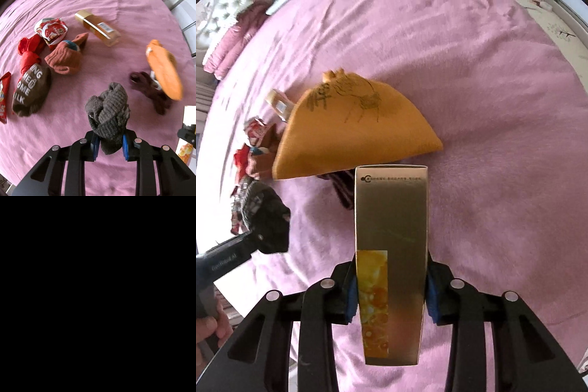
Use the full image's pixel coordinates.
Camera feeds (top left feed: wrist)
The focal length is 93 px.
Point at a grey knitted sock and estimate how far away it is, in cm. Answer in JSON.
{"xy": [108, 108], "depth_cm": 8.1}
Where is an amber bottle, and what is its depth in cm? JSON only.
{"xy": [96, 27], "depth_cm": 13.1}
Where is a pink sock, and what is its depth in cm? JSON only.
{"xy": [65, 60], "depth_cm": 10.7}
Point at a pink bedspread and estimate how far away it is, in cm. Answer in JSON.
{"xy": [104, 60], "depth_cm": 15.5}
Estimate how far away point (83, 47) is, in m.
0.14
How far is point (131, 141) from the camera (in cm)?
7.9
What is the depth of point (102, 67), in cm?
15.4
